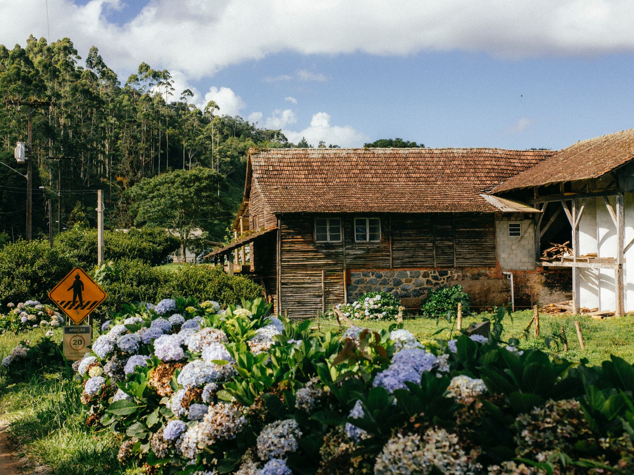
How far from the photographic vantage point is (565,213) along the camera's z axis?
22.5 meters

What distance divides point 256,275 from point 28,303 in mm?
9690

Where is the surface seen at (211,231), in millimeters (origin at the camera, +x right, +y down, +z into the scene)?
(-9749, -592, 49619)

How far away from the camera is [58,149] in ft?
226

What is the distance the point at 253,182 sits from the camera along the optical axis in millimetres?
26004

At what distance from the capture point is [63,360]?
10453mm

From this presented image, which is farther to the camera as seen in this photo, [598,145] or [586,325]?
[598,145]

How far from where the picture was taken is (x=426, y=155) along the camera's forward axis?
2602 cm

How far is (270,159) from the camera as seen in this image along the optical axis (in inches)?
961

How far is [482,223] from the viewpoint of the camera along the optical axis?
2285 centimetres

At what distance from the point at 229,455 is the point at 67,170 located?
238 feet

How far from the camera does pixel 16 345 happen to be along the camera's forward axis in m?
12.1

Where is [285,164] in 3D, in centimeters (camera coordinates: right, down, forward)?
(-143, -330, 2448)

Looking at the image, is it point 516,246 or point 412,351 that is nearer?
point 412,351

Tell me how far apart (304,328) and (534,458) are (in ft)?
7.42

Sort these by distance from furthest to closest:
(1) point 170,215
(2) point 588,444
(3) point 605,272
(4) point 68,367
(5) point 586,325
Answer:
1. (1) point 170,215
2. (3) point 605,272
3. (5) point 586,325
4. (4) point 68,367
5. (2) point 588,444

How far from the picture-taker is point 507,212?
22356 mm

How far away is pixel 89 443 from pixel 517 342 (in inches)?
186

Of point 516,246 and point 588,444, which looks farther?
point 516,246

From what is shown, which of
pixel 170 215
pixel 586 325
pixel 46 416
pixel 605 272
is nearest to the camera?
pixel 46 416

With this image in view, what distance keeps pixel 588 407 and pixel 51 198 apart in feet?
215

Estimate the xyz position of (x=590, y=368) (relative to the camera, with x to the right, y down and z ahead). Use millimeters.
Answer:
(1460, 699, 2912)

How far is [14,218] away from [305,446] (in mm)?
62821
